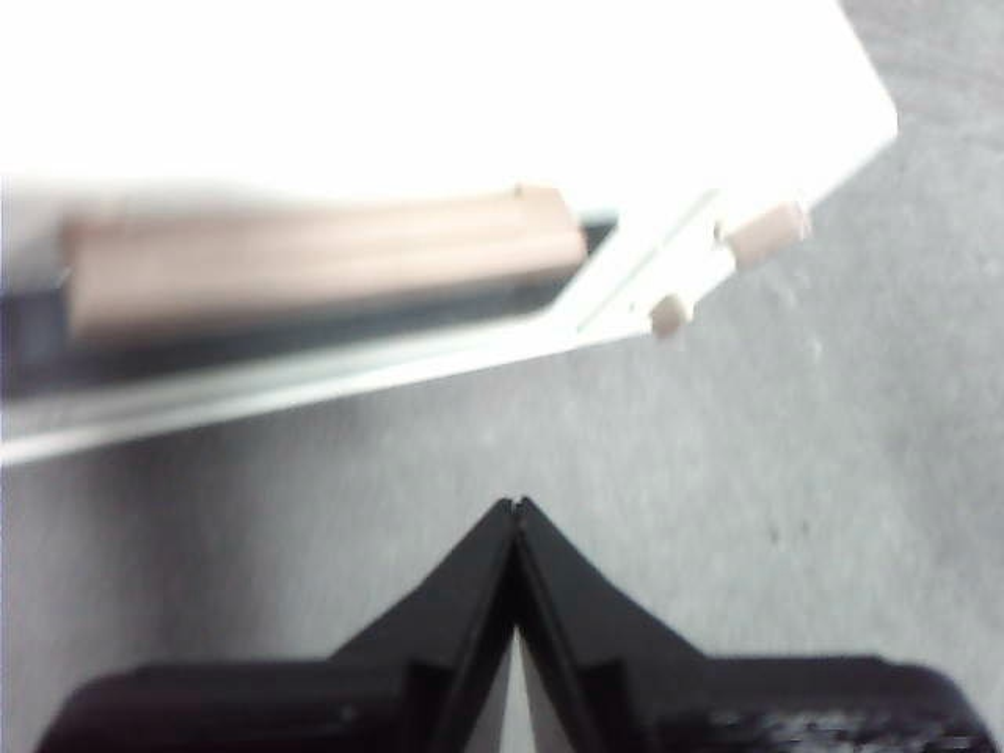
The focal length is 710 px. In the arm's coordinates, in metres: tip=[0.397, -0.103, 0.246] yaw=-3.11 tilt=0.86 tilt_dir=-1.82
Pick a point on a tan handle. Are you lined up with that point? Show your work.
Tan handle: pixel (316, 267)
Where the gripper would land if lowered straight down: (361, 649)
Gap right in the image ≈ -0.042 m
Gap up in the image ≈ 0.072 m
Image right, in the arm's axes = (cos(yaw), sin(yaw)) = (cos(-3.11), sin(-3.11)) = (-1.000, -0.032)
Image up, in the arm's axes = (-sin(yaw), cos(yaw)) = (0.032, -1.000)
Move = gap right * image right + gap up * image up = -0.042 * (-1.000, -0.032) + 0.072 * (0.032, -1.000) = (0.044, -0.071) m
Goal = tip + move = (0.397, -0.103) + (0.044, -0.071) = (0.441, -0.174) m
Length of the move = sqrt(0.044^2 + (-0.071)^2) = 0.084 m
Lined up (within 0.02 m)? 0.084 >= 0.02, so no
